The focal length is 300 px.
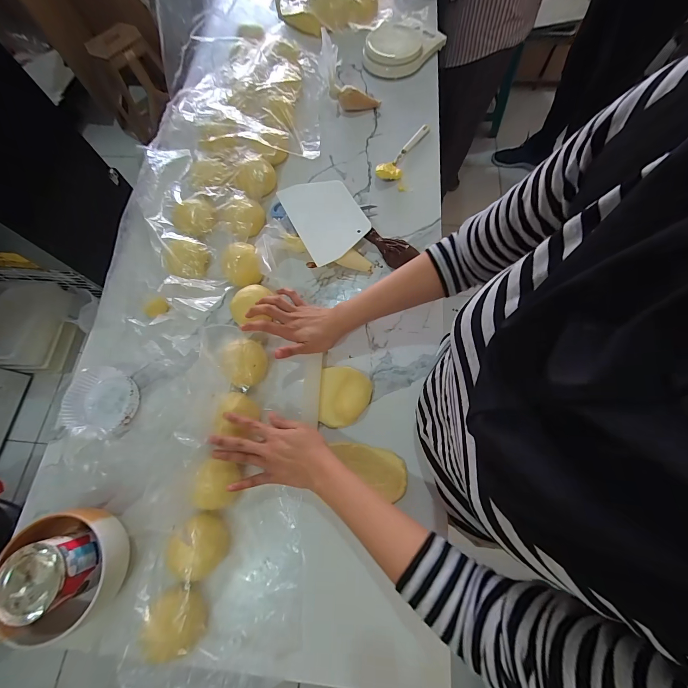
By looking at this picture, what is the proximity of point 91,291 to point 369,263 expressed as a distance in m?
1.349

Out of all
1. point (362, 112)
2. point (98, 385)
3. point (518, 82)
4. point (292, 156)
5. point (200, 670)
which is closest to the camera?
point (200, 670)

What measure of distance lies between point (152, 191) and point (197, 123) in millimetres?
170

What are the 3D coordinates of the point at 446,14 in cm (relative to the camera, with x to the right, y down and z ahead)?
(28.0, -89.4, 82.7)

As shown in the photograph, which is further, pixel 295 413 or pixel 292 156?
pixel 292 156

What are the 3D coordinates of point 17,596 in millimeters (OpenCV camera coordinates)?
(-348, 270, 325)

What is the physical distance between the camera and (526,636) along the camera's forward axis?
228 millimetres

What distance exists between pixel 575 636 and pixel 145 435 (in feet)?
1.541

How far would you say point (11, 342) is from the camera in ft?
3.697

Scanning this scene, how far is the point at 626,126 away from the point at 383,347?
356mm

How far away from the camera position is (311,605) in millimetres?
381

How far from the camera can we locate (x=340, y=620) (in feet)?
1.233

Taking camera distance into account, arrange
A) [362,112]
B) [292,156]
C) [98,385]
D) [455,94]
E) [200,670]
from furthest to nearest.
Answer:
1. [455,94]
2. [362,112]
3. [292,156]
4. [98,385]
5. [200,670]

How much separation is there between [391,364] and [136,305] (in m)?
0.439

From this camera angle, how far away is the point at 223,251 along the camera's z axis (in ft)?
1.697

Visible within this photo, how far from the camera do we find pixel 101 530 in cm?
37.4

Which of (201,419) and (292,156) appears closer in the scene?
(201,419)

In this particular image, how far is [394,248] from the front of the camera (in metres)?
0.521

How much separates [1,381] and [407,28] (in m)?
1.827

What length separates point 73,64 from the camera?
1.520m

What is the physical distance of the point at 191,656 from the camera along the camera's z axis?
346 mm

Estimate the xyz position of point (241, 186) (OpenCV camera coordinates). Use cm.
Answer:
(-19.0, -29.0, 56.1)
